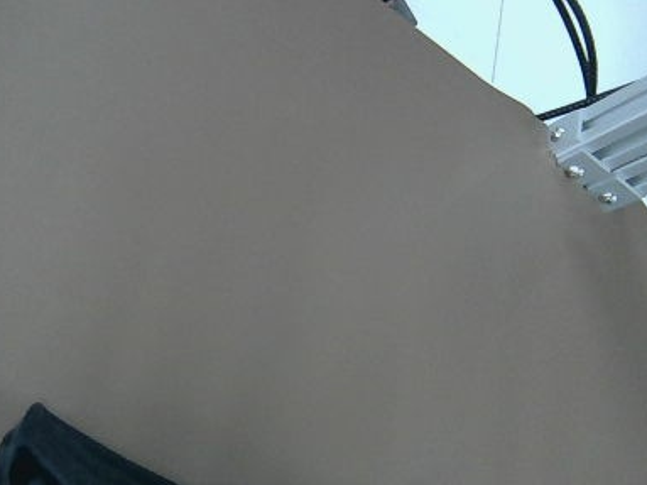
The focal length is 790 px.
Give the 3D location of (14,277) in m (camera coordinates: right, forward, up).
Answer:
(-0.112, 0.276, -0.013)

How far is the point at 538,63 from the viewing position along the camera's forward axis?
0.716 metres

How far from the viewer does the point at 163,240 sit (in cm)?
32.2

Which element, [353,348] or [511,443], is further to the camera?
[511,443]

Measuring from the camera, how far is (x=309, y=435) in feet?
1.088

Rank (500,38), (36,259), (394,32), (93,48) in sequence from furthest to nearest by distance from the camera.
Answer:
(500,38)
(394,32)
(93,48)
(36,259)

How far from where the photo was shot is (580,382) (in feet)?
1.502

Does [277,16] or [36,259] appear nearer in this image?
[36,259]

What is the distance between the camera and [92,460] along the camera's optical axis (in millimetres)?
265

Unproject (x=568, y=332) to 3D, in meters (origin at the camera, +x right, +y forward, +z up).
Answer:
(0.141, 0.467, -0.052)

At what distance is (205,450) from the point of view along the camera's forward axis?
0.978ft

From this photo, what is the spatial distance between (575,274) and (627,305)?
0.050m

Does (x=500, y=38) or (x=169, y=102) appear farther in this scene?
(x=500, y=38)

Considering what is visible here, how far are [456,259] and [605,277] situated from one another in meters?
0.129

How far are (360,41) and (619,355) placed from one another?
243 mm

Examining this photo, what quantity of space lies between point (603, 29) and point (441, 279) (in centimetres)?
49.7

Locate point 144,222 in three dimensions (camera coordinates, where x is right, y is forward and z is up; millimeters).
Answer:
(-74, 320, 9)

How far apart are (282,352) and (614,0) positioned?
26.01 inches

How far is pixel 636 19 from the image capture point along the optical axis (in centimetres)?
86.0

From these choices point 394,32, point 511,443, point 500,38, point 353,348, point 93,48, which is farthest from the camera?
point 500,38

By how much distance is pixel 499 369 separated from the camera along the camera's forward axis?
1.379 feet

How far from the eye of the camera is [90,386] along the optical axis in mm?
278
